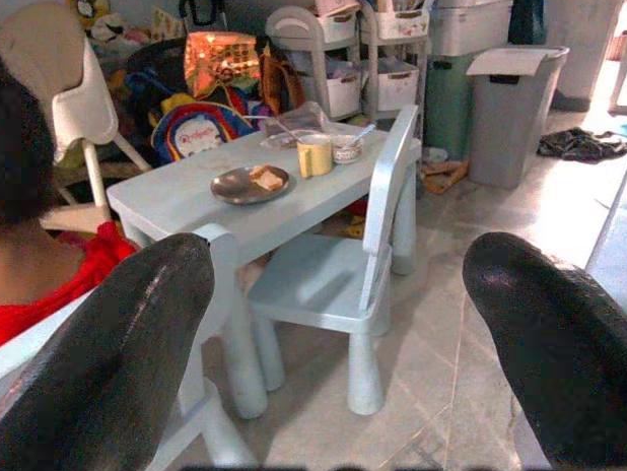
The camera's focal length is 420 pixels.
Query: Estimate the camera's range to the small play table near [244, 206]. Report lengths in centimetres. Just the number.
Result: 88.4
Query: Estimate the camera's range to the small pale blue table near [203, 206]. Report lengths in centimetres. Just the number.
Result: 90.0
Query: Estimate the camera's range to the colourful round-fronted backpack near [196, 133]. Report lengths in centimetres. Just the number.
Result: 134.5
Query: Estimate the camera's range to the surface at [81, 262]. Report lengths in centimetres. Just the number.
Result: 47.9
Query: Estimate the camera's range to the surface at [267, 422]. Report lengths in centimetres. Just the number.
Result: 95.2
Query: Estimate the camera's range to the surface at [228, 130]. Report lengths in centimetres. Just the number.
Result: 138.0
